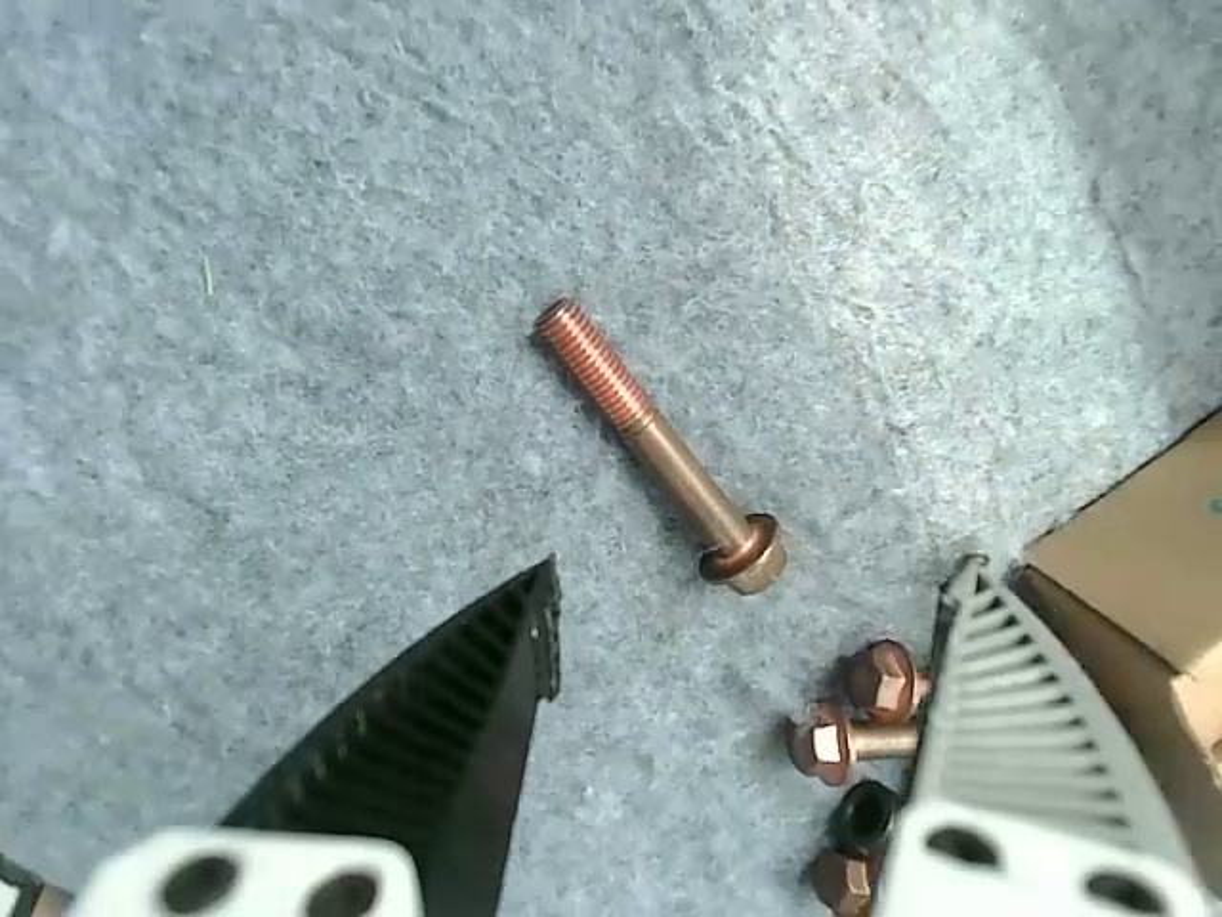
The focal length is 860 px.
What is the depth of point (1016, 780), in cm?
8.1
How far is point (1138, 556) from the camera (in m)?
0.192
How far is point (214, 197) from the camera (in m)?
0.154
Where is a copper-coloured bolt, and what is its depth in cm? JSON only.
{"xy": [745, 558], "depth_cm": 18.5}
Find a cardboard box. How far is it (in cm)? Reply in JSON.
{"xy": [1127, 581], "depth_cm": 18.9}
